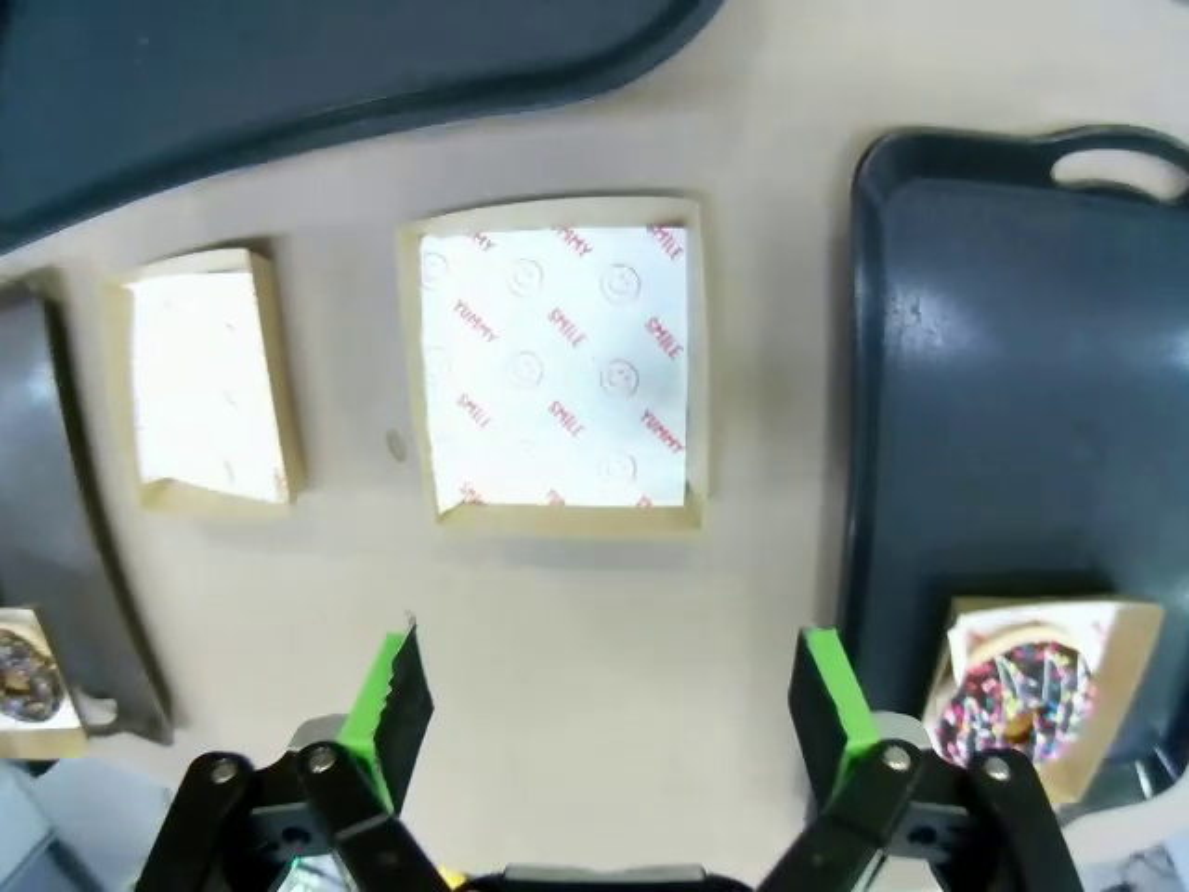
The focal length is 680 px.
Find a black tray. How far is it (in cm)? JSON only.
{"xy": [1022, 456], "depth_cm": 28.1}
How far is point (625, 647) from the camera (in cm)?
36.0
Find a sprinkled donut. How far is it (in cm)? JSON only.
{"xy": [1026, 701], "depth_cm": 28.1}
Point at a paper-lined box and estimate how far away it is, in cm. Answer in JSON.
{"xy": [554, 314], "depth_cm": 30.6}
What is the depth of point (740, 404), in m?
0.31
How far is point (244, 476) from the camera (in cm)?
36.9
